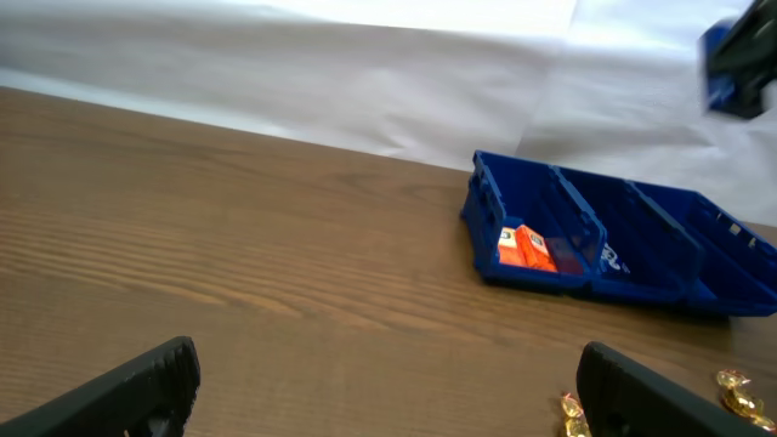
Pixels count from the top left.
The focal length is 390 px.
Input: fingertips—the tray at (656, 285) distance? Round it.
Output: Distance is 0.42 m.
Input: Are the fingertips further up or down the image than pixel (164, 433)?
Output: In the image, the fingertips appear further up.
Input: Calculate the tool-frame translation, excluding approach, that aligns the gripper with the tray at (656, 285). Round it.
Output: Move 0.27 m to the right and 0.17 m down.
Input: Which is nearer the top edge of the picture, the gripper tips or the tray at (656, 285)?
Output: The tray at (656, 285) is nearer the top of the picture than the gripper tips.
